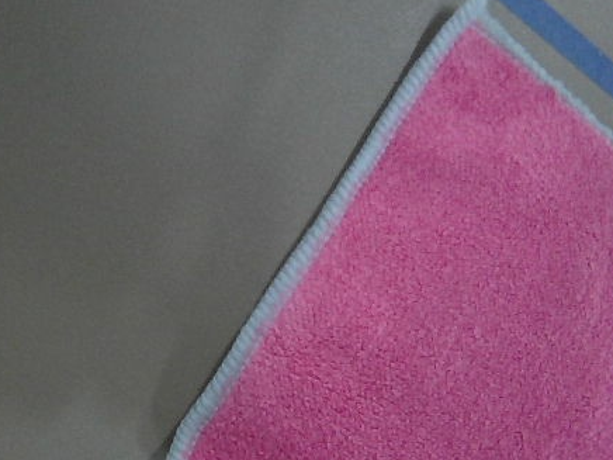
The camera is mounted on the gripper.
(1) Range to pixel (466, 203) in inches?
Solution: From the lens, pixel (466, 203) is about 8.2 inches away.
(2) Hey, which is nearer the camera, pixel (418, 246) or pixel (85, 314)?
Solution: Of pixel (418, 246) and pixel (85, 314), nearest the camera position is pixel (85, 314).
(3) i need the depth for pixel (506, 114)
(in inches)
Solution: Pixel (506, 114) has a depth from the camera of 8.4 inches.
(4) Can you tell if pixel (252, 249) is closer to the camera than pixel (537, 263)?
Solution: yes
(5) camera to pixel (572, 380) distance pls
(in inches)
Solution: The camera sees pixel (572, 380) at a depth of 8.8 inches.
